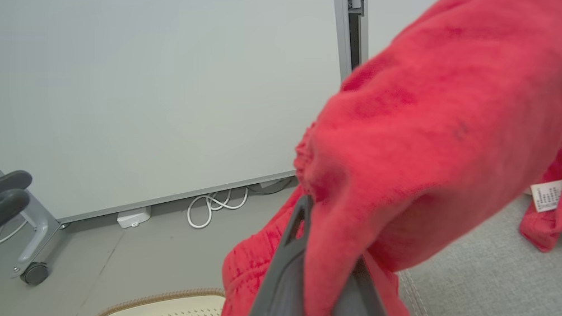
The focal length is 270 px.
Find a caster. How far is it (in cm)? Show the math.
Pixel: (33, 273)
Edges: (27, 283), (45, 263)
Apparent span = sqrt((45 - 27)**2 + (283 - 263)**2) = 27 px
Actual span ~ 6.8 cm
Distance = focal length * actual span / apparent span = 270 * 6.8 / 27 = 68.0 cm
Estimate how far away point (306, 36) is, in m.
0.629
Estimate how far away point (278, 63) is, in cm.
65.6
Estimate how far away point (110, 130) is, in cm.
68.6
